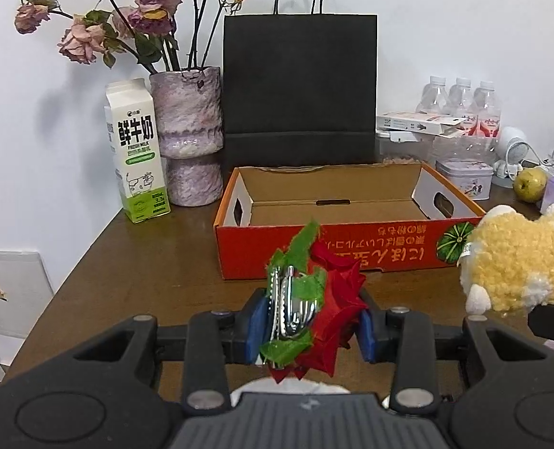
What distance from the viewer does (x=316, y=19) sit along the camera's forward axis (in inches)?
19.67

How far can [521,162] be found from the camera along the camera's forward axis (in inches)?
25.91

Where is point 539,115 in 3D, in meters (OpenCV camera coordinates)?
(0.624, -0.258, 0.655)

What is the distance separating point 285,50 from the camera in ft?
1.715

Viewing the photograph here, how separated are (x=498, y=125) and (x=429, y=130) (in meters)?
0.230

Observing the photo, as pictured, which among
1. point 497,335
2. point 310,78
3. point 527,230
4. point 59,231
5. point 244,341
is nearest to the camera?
point 497,335

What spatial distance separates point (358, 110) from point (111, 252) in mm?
449

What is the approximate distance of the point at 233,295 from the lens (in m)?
0.396

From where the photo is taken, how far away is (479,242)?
0.158 meters

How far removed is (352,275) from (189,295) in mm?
301

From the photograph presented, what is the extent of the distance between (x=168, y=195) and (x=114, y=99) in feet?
0.684

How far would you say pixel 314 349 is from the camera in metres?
0.121

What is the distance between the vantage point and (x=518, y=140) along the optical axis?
0.612 m

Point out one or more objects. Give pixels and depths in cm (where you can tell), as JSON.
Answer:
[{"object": "black paper bag", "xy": [299, 91], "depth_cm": 55.0}, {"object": "orange cardboard box", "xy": [344, 249]}, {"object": "milk carton", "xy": [136, 148], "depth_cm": 53.5}, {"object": "pear", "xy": [531, 184], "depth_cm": 54.6}, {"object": "red artificial rose", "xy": [337, 310], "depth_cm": 12.0}, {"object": "brown wooden table", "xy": [132, 272], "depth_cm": 44.2}]

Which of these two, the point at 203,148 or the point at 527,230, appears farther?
the point at 203,148

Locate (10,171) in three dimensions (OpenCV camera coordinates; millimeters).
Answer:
(-676, -122, 705)

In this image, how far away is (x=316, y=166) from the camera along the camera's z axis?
0.593 meters

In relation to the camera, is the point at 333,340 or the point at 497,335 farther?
the point at 333,340
